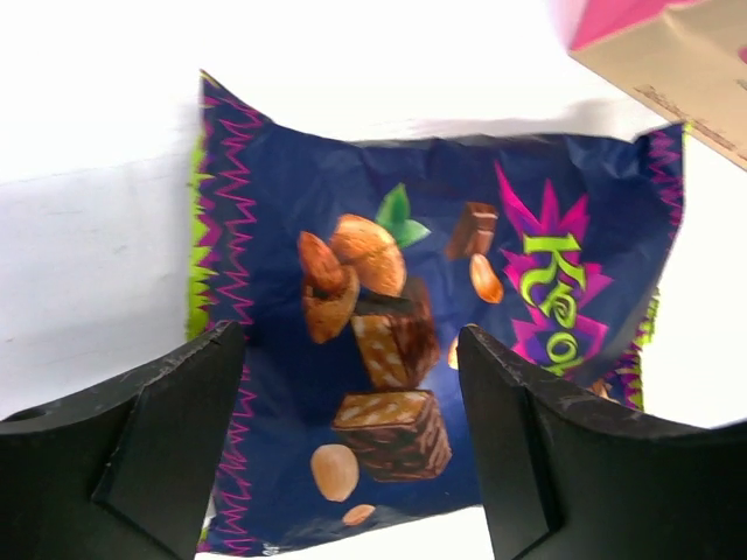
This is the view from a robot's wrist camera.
Q1. From the tips of the fingers, how far forward along the approach axis is the bag at (351, 256), in cm?
A1. 2.0

Q2. How far should you strafe to line up with the bag at (351, 256), in cm? Count right as positive.
A2. +0.1

